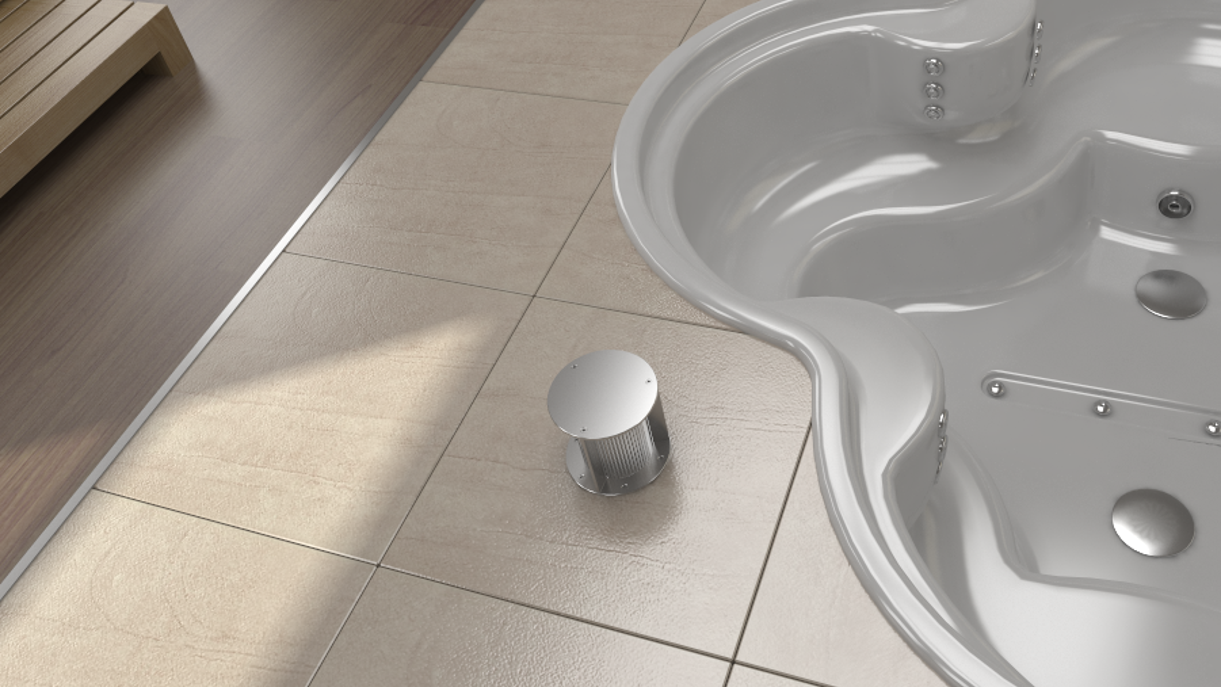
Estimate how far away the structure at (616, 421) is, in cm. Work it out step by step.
Edges: (608, 349), (608, 495)
True span ≈ 20.0 cm
Apparent span = 495 - 349 = 146 px
Focal length ≈ 1200 px
Distance from the camera = focal length * true span / apparent span = 1200 * 20.0 / 146 = 164.4 cm
